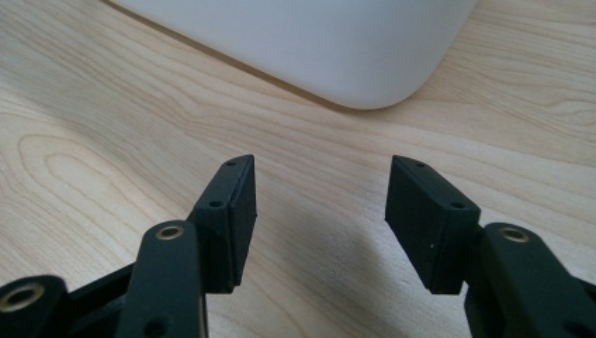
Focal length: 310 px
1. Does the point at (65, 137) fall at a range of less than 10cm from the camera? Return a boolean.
False
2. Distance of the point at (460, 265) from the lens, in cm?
7.4
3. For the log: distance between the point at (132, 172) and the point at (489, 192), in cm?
15.8
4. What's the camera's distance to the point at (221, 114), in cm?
15.5
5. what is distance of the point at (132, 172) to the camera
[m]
0.141
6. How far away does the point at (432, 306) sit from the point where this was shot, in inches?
4.2
